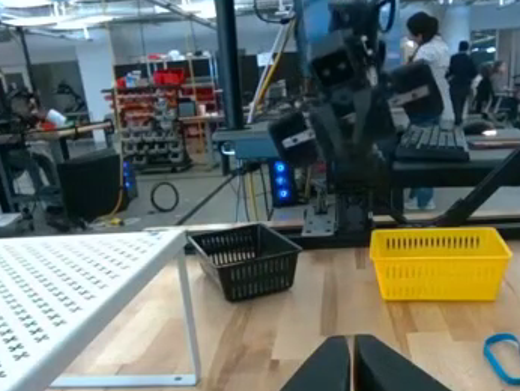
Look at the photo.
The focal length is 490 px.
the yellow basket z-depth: 21.0 in
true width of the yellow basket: 5.6 in
